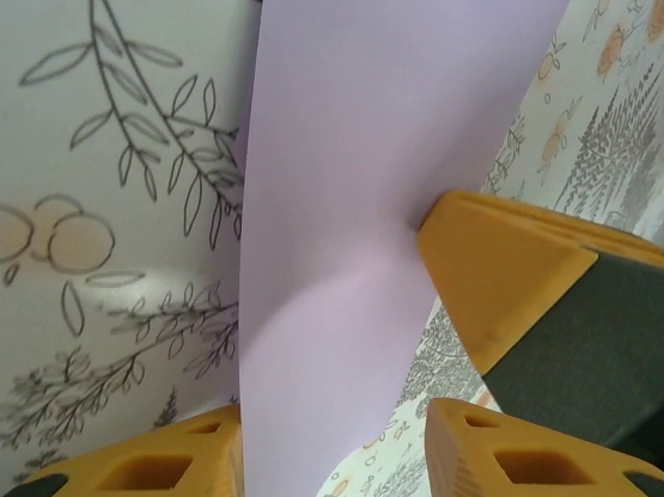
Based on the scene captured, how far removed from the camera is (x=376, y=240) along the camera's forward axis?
0.120m

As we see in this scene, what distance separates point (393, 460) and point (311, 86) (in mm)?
190

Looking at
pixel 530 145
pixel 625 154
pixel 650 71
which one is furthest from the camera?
pixel 625 154

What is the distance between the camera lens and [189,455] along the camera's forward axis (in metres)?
0.070

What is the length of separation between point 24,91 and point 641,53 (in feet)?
0.808

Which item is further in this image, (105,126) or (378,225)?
(378,225)

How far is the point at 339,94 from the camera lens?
88mm

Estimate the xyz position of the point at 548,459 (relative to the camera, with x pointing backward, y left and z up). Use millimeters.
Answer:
(-70, -33, -32)

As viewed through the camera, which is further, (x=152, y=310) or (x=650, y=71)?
(x=650, y=71)

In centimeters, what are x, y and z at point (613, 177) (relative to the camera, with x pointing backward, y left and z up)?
(-28.0, -16.9, 4.3)

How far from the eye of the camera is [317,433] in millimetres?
145

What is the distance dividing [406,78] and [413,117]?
0.036 ft

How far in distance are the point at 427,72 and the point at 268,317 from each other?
0.064m

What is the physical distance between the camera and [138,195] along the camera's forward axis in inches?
2.69

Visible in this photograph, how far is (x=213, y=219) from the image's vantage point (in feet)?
0.264

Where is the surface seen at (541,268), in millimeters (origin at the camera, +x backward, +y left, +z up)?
(-98, -44, -4)

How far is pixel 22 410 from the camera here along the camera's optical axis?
0.071 m

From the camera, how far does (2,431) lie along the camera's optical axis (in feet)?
0.229

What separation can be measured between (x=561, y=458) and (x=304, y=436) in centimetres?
8.6

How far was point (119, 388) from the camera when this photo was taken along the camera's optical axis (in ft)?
0.269

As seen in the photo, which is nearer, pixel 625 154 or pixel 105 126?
pixel 105 126

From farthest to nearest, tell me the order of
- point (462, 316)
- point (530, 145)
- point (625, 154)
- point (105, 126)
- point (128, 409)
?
point (625, 154), point (530, 145), point (462, 316), point (128, 409), point (105, 126)

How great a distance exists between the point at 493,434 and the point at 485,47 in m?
0.091
